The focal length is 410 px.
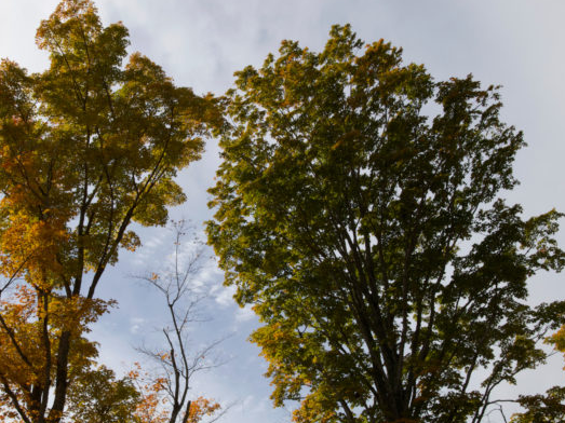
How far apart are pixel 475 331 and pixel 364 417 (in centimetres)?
289

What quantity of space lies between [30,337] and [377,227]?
312 inches

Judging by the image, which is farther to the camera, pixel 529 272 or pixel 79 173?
pixel 79 173

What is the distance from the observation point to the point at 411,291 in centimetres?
912

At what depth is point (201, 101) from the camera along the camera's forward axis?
452 inches

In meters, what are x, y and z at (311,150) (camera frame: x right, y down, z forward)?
(0.62, -1.37, 9.50)

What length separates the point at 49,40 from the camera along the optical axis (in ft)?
35.1

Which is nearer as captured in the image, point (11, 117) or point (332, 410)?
point (332, 410)

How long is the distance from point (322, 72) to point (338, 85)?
2.25 ft

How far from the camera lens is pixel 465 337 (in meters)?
8.49

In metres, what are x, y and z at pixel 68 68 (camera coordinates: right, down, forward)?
(-5.78, -3.87, 10.65)

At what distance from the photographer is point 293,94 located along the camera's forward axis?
10.3 metres

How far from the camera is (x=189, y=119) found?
39.8ft

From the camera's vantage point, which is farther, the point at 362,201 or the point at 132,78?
the point at 132,78

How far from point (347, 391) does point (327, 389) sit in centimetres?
38

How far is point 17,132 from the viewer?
951 cm

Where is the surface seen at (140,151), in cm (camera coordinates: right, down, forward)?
(-387, -163, 1085)

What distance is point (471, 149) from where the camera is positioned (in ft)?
30.8

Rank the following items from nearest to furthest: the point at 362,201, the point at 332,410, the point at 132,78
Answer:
the point at 332,410 → the point at 362,201 → the point at 132,78

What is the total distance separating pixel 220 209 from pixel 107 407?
544 cm

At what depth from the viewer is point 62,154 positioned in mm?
10121

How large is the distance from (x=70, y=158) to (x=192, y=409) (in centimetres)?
1319

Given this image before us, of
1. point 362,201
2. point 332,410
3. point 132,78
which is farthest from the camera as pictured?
point 132,78
